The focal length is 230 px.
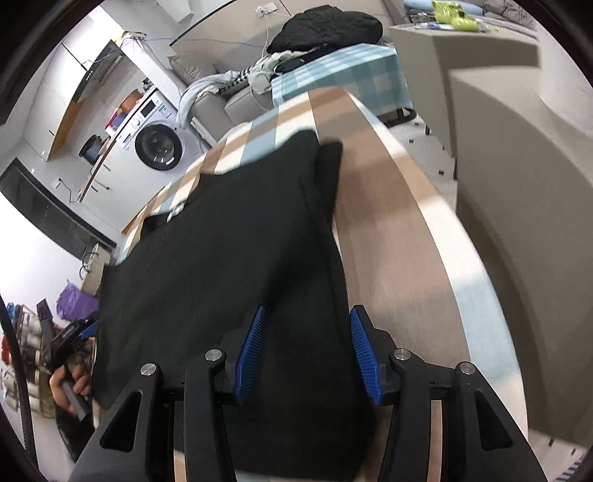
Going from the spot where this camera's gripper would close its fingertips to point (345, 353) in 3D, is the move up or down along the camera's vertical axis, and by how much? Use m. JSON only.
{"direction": "down", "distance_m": 0.023}

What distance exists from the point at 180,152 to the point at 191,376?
7.228 feet

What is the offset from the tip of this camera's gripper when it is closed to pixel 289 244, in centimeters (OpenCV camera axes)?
(-1.3, -4.4, 4.3)

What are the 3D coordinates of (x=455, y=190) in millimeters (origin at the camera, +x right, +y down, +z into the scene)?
(510, -217, 627)

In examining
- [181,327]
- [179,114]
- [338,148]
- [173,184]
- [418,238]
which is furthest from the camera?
[179,114]

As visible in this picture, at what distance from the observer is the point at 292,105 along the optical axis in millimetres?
386

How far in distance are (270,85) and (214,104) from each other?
1.496ft

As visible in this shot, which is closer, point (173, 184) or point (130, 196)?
point (173, 184)

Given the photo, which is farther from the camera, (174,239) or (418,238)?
(174,239)

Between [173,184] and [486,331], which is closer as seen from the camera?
[486,331]

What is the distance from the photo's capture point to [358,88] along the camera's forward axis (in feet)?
2.549

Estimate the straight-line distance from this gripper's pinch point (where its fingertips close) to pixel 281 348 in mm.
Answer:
31

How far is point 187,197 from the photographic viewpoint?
34.9 centimetres

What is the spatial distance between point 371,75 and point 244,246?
990mm

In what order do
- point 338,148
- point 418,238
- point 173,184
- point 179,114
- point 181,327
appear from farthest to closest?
1. point 179,114
2. point 173,184
3. point 338,148
4. point 181,327
5. point 418,238

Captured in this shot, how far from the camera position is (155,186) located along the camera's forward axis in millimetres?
2040

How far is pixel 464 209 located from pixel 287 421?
1.150ft

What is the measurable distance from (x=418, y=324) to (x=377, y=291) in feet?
0.117

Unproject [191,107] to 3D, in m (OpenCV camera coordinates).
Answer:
(-0.846, -1.080, 1.248)

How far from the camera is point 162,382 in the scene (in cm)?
6.1

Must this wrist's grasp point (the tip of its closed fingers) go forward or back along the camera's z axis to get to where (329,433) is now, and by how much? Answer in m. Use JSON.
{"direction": "back", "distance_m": 0.030}

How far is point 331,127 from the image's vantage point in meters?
0.269

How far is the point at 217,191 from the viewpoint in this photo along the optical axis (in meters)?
0.283

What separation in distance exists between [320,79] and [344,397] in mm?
1025

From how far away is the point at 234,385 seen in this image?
6.4 cm

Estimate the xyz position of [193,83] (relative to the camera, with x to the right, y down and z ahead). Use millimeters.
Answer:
(-868, -1323, 1210)

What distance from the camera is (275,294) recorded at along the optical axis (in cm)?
16.1
